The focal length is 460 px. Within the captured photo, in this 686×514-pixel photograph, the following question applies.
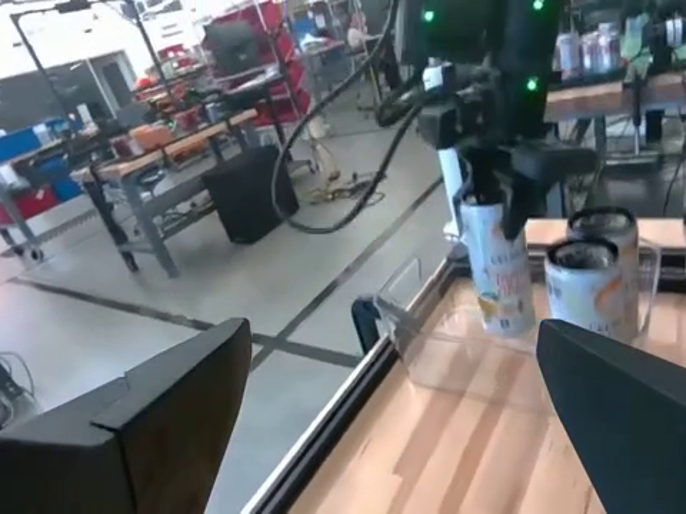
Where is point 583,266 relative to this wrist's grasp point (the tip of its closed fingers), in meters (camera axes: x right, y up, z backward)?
(0.170, 0.013, -0.237)

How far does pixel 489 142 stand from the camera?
387mm

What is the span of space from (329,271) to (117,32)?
278.9 centimetres

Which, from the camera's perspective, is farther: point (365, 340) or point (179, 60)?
point (179, 60)

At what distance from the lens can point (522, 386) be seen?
17.08 inches

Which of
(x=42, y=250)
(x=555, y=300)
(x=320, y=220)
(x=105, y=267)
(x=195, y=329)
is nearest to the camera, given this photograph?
(x=555, y=300)

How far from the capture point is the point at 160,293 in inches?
125.59

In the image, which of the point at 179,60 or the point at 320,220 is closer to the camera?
the point at 320,220

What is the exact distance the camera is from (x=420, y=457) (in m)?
0.424

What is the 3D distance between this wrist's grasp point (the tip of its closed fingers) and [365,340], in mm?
539

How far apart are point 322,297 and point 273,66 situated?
2.735 meters

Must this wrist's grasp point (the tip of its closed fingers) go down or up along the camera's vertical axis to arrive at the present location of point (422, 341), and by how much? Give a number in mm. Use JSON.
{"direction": "down", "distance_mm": 68}

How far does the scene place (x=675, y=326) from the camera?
46.9 cm

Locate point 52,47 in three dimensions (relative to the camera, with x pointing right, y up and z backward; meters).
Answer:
(-2.143, 1.543, -3.462)

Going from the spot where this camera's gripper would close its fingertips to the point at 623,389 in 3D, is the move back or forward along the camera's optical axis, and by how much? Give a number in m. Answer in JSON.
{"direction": "back", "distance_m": 0.033}

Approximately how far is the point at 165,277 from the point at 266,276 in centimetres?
92.2

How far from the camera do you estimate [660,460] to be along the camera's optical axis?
68mm

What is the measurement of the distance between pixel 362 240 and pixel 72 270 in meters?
2.797

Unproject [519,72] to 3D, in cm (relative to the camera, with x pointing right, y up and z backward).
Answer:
(13.9, 14.6, -35.9)

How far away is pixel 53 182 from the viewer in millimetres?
4619

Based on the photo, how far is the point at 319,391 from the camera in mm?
1873

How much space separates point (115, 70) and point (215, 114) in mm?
938

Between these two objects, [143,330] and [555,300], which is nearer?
[555,300]

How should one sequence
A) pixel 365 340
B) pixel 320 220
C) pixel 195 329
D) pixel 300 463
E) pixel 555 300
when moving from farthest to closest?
pixel 320 220, pixel 195 329, pixel 365 340, pixel 300 463, pixel 555 300

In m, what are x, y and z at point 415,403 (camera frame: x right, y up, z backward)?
(0.076, -0.155, -0.485)

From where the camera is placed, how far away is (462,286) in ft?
2.124

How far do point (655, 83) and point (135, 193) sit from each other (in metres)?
2.990
